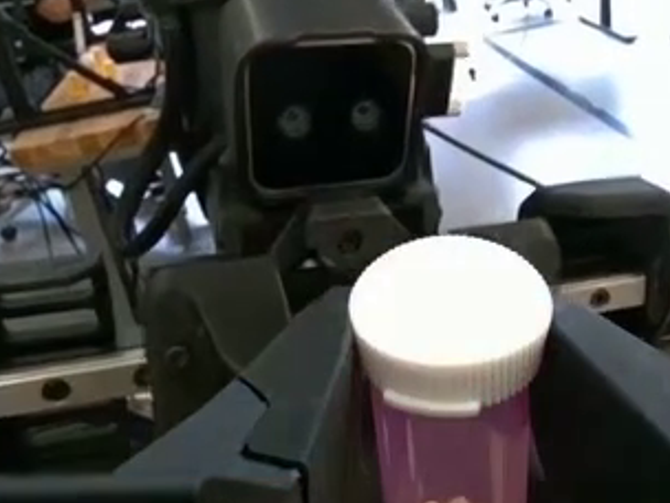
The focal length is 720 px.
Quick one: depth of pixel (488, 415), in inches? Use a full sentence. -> From where the picture was taken, pixel (488, 415) is about 3.4 in away.
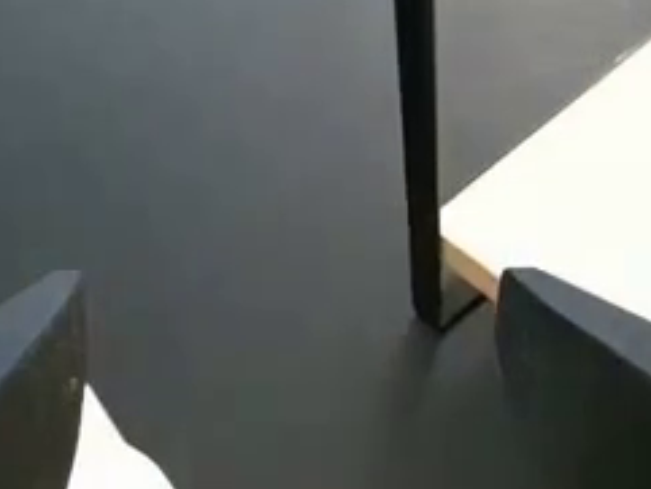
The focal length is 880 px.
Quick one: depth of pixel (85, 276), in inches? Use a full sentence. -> From where the picture was taken, pixel (85, 276) is about 11.7 in away.
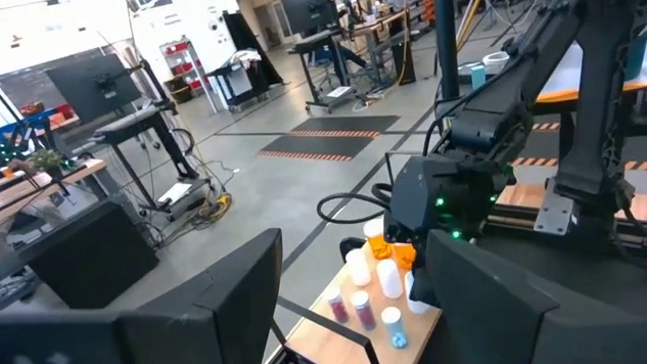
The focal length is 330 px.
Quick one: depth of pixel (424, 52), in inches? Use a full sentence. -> From where the picture was taken, pixel (424, 52) is about 195.6 in away.
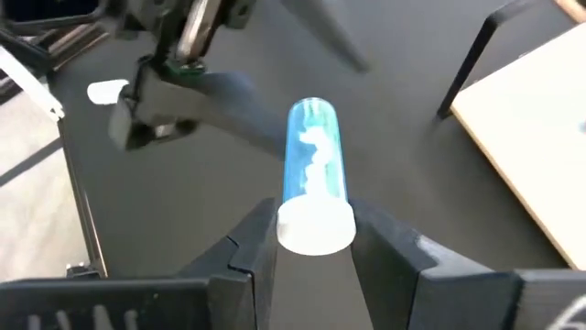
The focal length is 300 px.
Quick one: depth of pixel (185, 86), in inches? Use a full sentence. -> From where the picture was taken, pixel (185, 86) is about 5.4 in away.
